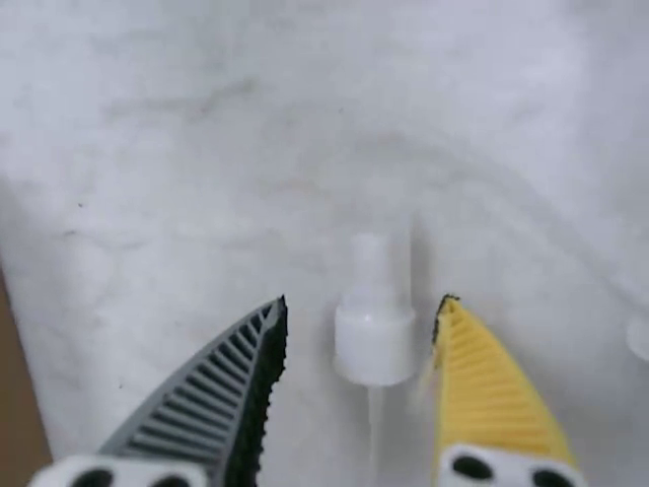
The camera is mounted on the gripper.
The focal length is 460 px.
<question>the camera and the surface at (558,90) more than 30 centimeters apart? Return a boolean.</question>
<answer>false</answer>
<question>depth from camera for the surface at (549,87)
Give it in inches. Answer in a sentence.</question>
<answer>Along the camera's viewing axis, the surface at (549,87) is 4.6 inches out.</answer>
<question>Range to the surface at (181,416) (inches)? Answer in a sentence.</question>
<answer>From the lens, the surface at (181,416) is about 3.4 inches away.</answer>
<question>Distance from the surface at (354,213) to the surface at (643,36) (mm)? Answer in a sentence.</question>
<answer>Measured in 3D, the distance from the surface at (643,36) to the surface at (354,213) is 84 millimeters.</answer>
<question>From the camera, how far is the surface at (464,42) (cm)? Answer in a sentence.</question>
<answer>The surface at (464,42) is at a depth of 11.6 centimeters.</answer>
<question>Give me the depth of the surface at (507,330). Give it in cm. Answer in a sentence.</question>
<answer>The estimated depth of the surface at (507,330) from the camera is 13.9 centimeters.</answer>
